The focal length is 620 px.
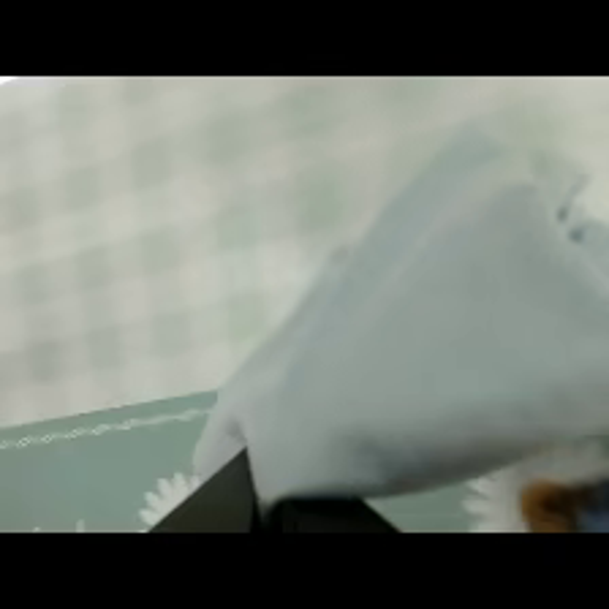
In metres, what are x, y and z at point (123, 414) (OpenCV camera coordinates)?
(-0.142, 0.077, 0.627)

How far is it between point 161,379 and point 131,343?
0.047m

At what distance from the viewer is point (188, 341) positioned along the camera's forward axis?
0.593 m

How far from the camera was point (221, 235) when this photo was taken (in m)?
0.568

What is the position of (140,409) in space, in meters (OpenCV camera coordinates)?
(-0.124, 0.071, 0.620)

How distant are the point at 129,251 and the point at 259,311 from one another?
14.6 cm

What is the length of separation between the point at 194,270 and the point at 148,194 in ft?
0.286

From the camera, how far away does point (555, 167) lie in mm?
452

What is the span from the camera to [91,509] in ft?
2.102

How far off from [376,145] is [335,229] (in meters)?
0.075

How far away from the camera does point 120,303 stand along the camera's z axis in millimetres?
616

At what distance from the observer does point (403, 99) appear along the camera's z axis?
0.491 metres

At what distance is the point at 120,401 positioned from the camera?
62.6 cm

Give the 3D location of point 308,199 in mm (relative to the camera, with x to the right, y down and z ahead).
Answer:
(38, -118, 532)

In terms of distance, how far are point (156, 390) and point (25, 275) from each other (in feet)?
0.614

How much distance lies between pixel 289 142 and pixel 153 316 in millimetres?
209

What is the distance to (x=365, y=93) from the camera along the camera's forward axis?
0.501m

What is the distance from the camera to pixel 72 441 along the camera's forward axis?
0.650 meters
